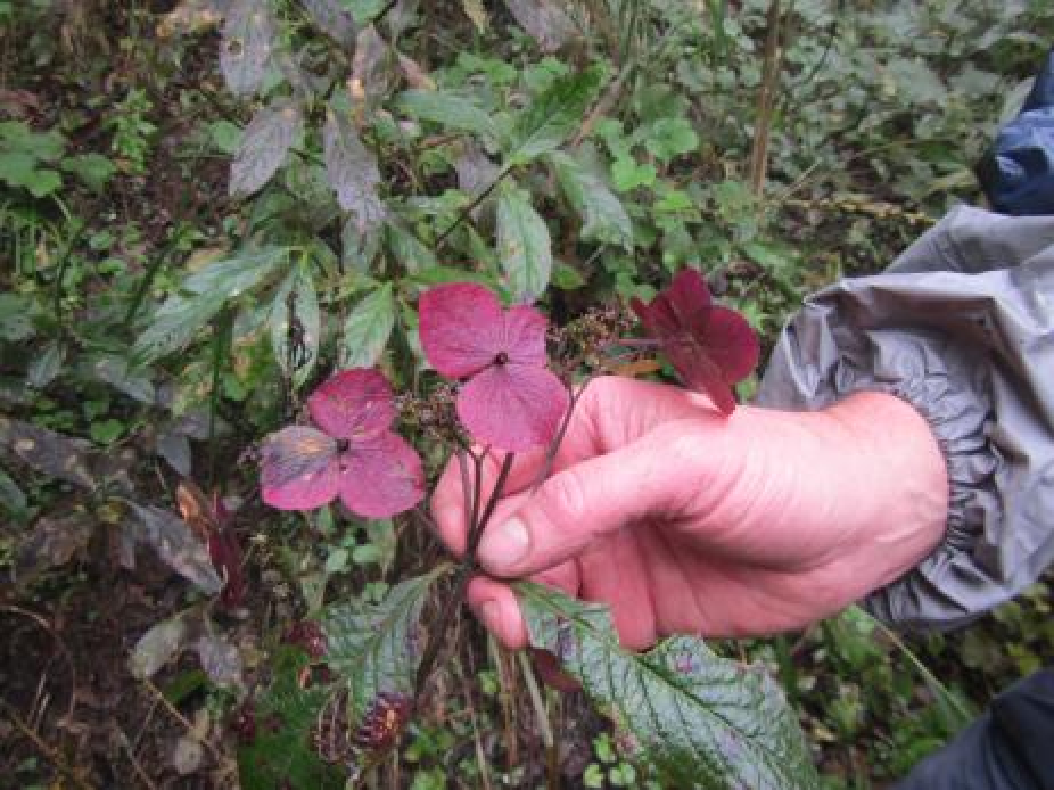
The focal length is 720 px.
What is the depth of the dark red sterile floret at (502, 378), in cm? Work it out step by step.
Opposite edges: (486, 287), (487, 447)
Actual span ≈ 4.4 cm
Span in the image = sqrt((487 - 486)^2 + (447 - 287)^2) = 160 px
Depth = focal length * actual span / span in the image = 720 * 4.4 / 160 = 19.8 cm
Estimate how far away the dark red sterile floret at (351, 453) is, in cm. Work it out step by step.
Opposite edges: (259, 462), (422, 462)
Actual span ≈ 4.8 cm
Span in the image = 422 - 259 = 163 px
Depth = focal length * actual span / span in the image = 720 * 4.8 / 163 = 21.2 cm
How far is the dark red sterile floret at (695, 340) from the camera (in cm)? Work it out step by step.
Opposite edges: (652, 297), (734, 408)
Actual span ≈ 4.5 cm
Span in the image = sqrt((734 - 652)^2 + (408 - 297)^2) = 138 px
Depth = focal length * actual span / span in the image = 720 * 4.5 / 138 = 23.5 cm
